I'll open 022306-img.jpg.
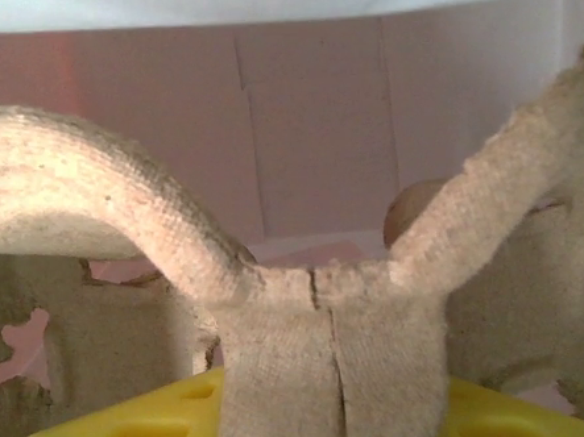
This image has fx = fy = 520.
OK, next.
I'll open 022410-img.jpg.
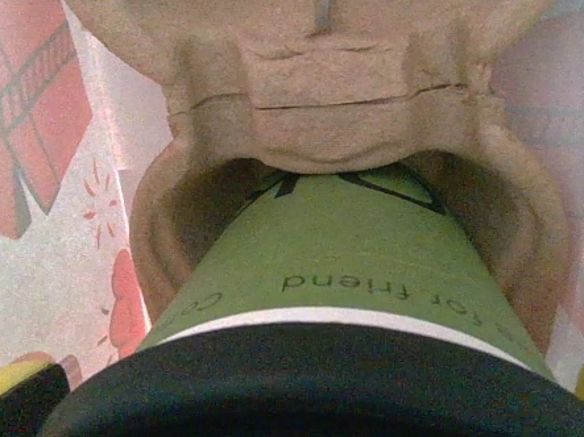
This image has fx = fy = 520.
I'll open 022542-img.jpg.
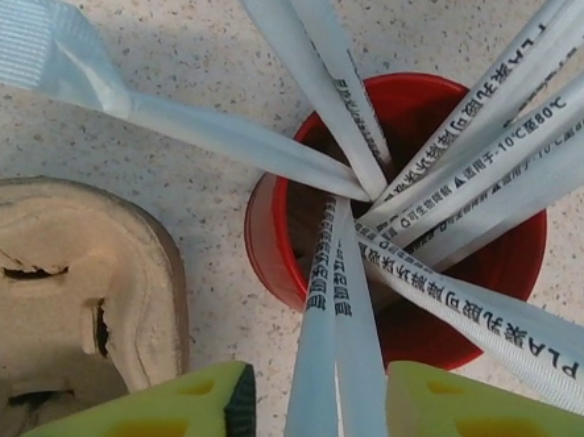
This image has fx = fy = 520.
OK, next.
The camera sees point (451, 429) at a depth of 66 millimetres.
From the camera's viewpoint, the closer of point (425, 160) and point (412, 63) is point (425, 160).
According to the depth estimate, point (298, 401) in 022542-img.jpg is 113 millimetres from the camera.
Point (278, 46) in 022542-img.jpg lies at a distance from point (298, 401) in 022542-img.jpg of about 79 millimetres.
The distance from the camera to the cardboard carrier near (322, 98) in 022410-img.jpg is 109 millimetres.
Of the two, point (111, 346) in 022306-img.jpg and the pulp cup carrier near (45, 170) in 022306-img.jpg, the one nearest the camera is the pulp cup carrier near (45, 170) in 022306-img.jpg.
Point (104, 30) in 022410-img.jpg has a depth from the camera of 107 millimetres.
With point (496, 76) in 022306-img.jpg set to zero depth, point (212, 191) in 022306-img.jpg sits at 38 millimetres.
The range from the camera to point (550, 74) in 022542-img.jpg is 150 millimetres.
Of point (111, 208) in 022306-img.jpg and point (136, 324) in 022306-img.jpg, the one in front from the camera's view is point (111, 208) in 022306-img.jpg.
